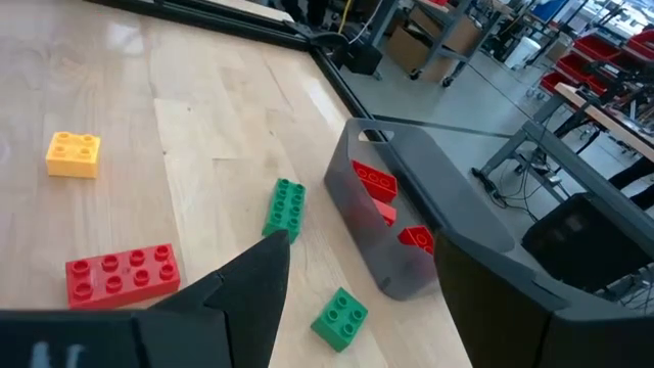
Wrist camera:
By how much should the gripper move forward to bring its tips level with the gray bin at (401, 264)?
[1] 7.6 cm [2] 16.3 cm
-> 2
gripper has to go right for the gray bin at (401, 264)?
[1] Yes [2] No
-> 1
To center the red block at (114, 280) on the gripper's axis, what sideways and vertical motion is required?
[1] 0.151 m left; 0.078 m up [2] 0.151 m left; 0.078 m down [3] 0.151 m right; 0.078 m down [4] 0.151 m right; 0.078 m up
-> 2
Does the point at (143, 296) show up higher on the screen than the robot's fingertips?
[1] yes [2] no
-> 2
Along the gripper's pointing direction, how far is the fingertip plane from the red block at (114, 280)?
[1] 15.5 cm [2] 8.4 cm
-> 2
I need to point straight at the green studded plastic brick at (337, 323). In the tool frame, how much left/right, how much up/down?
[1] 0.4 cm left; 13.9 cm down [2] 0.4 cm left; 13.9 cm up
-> 1
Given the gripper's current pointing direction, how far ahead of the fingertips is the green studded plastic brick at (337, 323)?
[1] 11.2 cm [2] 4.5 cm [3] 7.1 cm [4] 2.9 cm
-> 1
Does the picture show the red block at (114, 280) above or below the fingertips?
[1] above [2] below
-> 2
